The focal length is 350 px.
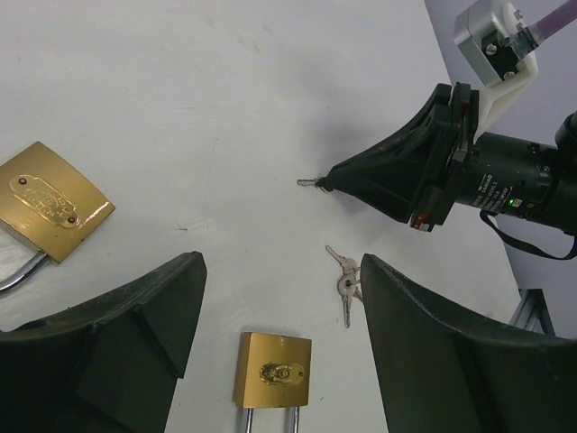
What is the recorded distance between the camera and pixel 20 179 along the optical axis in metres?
0.160

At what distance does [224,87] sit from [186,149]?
0.068 meters

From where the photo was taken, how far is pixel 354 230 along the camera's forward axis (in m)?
0.347

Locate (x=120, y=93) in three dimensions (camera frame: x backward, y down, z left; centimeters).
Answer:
(-21.5, -7.8, 10.6)

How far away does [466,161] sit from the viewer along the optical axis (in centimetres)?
22.9

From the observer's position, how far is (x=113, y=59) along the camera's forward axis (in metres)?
0.217

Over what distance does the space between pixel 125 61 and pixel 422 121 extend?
0.690ft

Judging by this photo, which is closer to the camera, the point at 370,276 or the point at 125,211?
the point at 370,276

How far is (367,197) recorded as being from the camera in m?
0.309

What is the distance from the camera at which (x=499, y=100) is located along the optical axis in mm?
217

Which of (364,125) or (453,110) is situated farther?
(364,125)

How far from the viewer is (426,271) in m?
0.427

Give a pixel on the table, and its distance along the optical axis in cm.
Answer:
[243, 216], 26.0 cm

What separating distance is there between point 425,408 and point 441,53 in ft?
2.562

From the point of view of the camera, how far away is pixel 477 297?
1.686 ft

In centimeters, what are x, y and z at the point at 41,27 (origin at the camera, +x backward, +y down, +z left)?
(-19.3, -10.6, 13.9)

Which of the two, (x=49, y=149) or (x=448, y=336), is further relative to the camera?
(x=49, y=149)

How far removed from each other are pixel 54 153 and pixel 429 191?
0.778 feet
